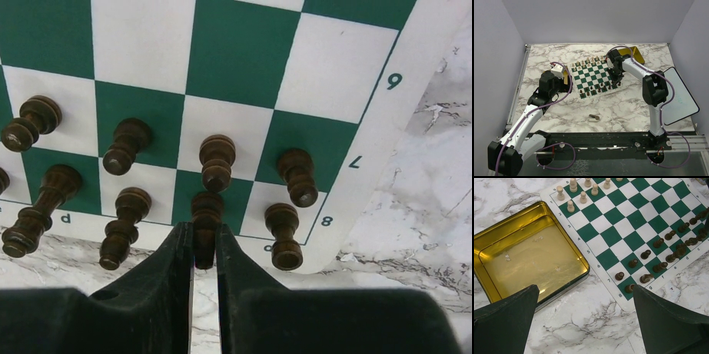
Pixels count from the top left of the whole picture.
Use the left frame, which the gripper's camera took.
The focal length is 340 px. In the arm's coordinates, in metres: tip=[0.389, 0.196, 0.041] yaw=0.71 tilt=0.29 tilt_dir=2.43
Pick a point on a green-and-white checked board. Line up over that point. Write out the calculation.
Green-and-white checked board: pixel (239, 46)
Spot straight below the gripper: (207, 213)
Error right in the image ≈ 0.013 m
Error up in the image ≈ 0.073 m
Image right, in the arm's axes = (cos(yaw), sin(yaw)) = (cos(0.71), sin(0.71)) = (0.758, 0.652)
Image up, in the arm's axes = (-sin(yaw), cos(yaw)) = (-0.652, 0.758)
Move = error right × image right + error up × image up = 0.013 × (0.758, 0.652) + 0.073 × (-0.652, 0.758) = (-0.038, 0.064) m
Goal = tip + move = (0.389, 0.196) + (-0.038, 0.064) = (0.351, 0.260) m
Distance to move = √((-0.038)² + 0.064²) = 0.074 m
Lined up before moving (within 0.02 m)? 0.074 ≥ 0.02, so no
